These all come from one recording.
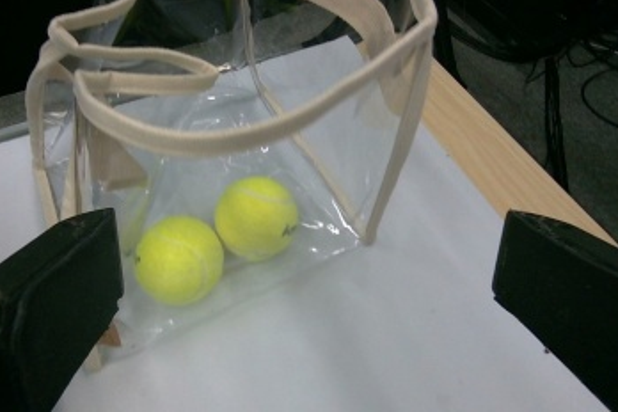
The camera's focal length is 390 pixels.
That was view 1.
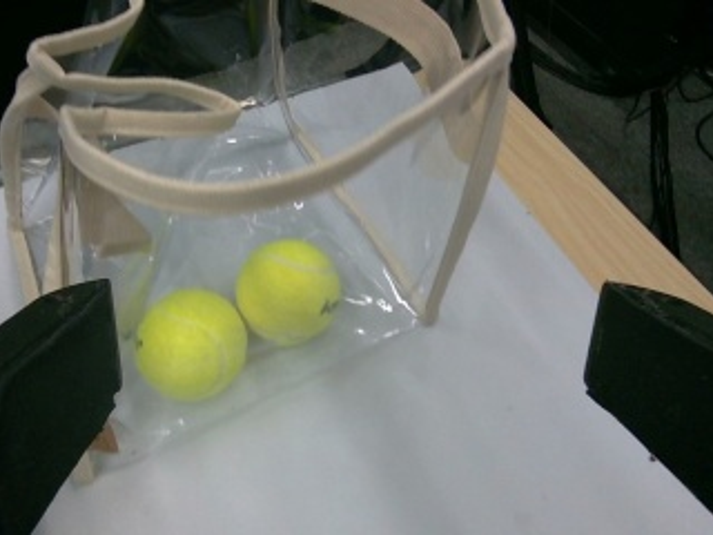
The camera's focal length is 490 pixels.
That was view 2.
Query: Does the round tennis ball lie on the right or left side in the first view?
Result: left
